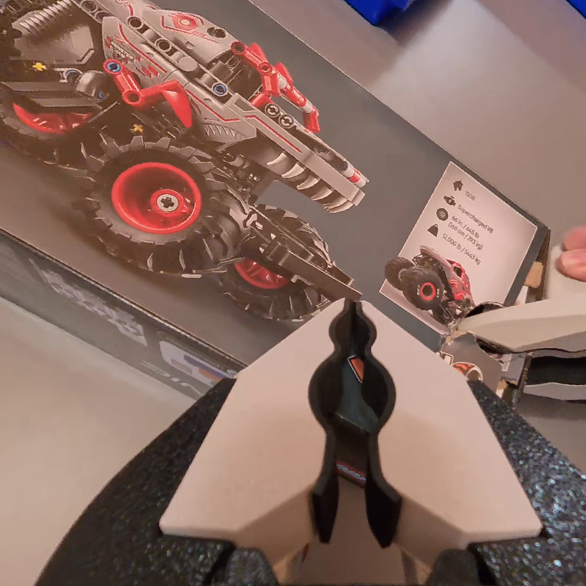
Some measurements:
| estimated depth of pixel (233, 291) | 14.0 cm |
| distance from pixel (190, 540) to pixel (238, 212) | 11.4 cm |
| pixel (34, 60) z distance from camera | 15.6 cm |
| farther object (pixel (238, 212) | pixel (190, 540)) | Pixel (238, 212) |
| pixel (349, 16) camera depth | 36.5 cm |
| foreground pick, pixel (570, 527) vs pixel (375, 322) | Pixel (570, 527) |
